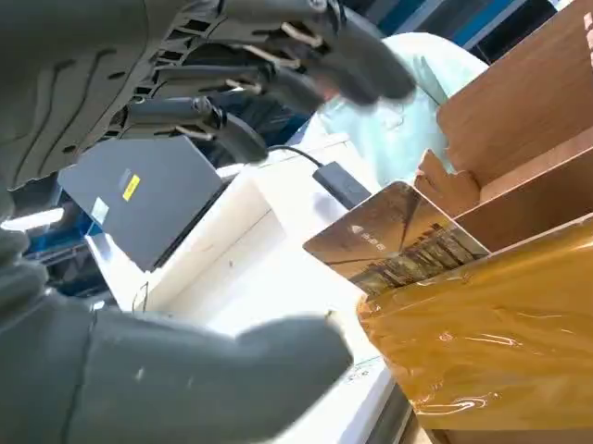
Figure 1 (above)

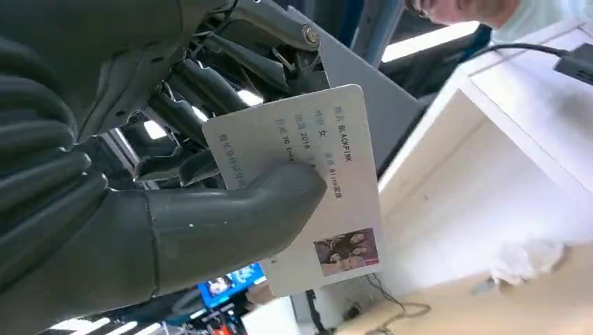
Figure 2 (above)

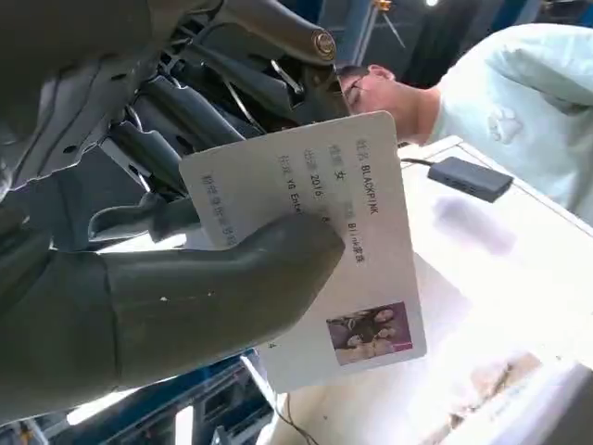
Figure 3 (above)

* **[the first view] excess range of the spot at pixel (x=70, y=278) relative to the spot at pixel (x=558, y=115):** 442.5 centimetres
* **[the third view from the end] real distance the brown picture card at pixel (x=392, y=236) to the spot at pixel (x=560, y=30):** 16.3 centimetres
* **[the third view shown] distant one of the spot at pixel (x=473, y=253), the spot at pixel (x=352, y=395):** The spot at pixel (x=352, y=395)
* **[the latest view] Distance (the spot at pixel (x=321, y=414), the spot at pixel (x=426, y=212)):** 86.3 centimetres
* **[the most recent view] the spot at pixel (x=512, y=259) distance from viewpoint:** 36.4 centimetres
